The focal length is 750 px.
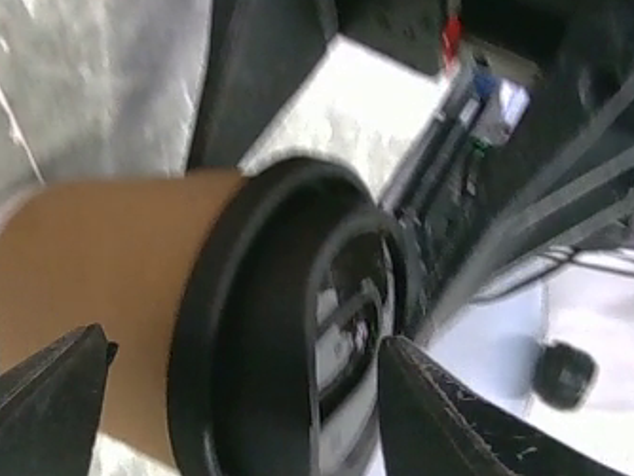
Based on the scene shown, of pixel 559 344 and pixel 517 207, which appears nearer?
pixel 517 207

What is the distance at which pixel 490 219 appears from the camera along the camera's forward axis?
0.18 meters

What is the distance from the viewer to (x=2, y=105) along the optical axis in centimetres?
20.4

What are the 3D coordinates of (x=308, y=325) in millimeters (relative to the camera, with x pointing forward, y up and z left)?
(148, -17, 2)

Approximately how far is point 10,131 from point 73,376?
0.11 metres

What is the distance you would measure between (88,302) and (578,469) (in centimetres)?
11.4

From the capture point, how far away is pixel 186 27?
0.27 metres

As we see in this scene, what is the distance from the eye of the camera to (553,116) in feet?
0.55

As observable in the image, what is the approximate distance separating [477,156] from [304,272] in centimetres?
45.9

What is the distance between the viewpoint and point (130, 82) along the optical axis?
249 millimetres

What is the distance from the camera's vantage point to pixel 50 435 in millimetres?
111

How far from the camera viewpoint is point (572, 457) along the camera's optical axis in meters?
0.09

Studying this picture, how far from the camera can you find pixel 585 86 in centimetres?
16.2

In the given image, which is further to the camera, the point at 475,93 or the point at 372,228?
the point at 475,93

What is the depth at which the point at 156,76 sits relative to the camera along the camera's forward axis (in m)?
0.26

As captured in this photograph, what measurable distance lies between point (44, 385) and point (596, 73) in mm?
125

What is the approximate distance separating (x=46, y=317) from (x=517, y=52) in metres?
0.15

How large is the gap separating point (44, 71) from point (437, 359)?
1.503 feet

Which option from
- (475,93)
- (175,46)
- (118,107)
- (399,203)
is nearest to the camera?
(118,107)

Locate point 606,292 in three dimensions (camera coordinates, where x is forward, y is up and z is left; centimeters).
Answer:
(109.4, -8.0, -41.6)

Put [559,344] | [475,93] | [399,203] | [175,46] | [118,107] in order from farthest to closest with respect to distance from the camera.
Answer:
[559,344] > [475,93] > [399,203] > [175,46] > [118,107]

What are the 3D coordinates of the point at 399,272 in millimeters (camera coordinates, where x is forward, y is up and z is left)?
(191, -9, -21)
